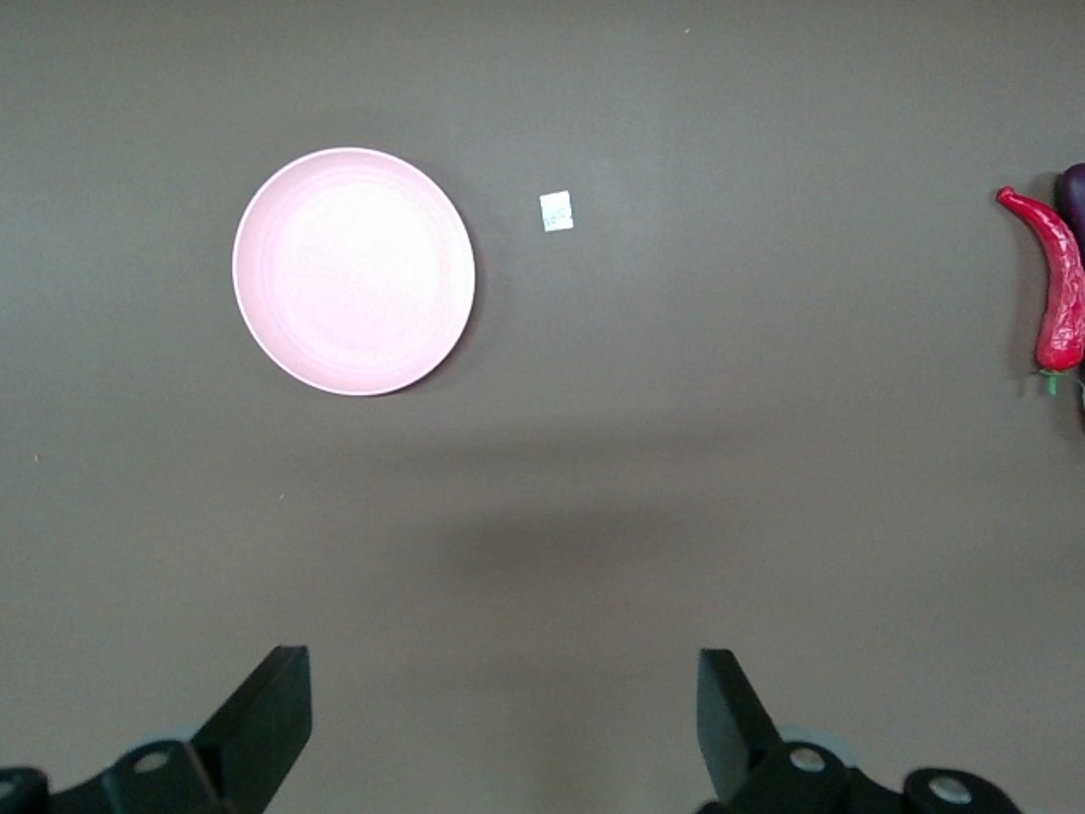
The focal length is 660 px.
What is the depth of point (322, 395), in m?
0.574
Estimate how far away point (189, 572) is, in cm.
60.3
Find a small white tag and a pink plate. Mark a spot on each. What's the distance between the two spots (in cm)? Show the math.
Small white tag: at (558, 211), depth ≈ 54.7 cm
Pink plate: at (353, 272), depth ≈ 55.2 cm
Offset across the image ≈ 18.0 cm
Depth offset = 55.2 − 54.7 = 0.5 cm
Straight-line distance = √(offset across the image² + depth offset²) = √(18.0² + 0.5²) = 18.0 cm
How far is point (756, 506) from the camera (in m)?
0.586
